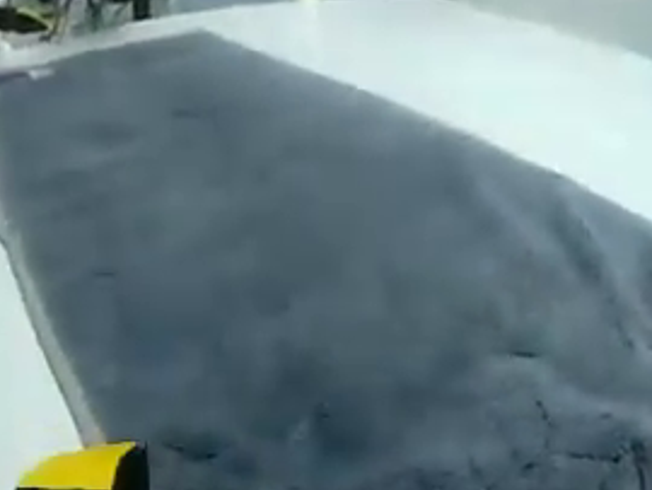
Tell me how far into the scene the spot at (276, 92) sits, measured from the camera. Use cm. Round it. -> Looks like 46 centimeters.
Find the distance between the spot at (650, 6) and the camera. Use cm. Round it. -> Looks like 204 centimeters.
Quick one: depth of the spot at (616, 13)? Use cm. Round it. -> 220 centimeters from the camera.
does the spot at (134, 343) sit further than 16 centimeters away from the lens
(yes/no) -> yes
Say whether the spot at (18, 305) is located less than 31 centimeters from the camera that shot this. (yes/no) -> yes
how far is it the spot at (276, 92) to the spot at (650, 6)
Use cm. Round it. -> About 255 centimeters apart.
